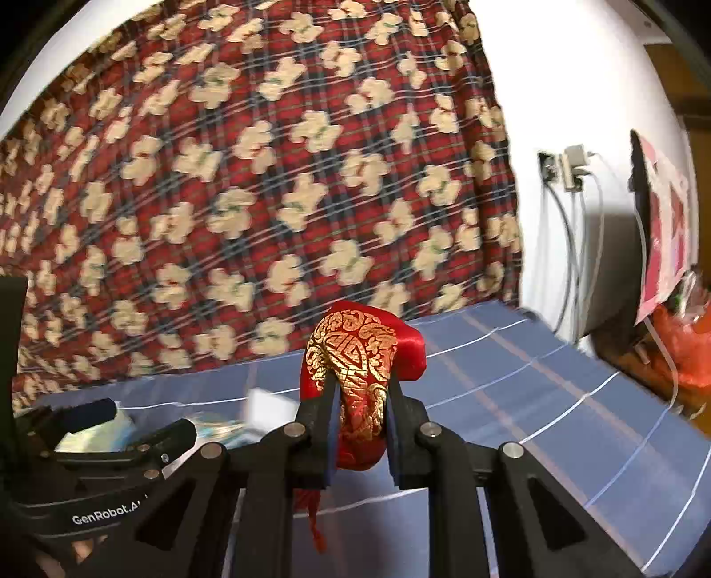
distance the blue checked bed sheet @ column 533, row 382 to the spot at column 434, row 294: 24.6 centimeters
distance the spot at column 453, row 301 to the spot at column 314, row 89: 43.7 centimeters
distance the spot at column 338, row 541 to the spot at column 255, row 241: 38.2 centimeters
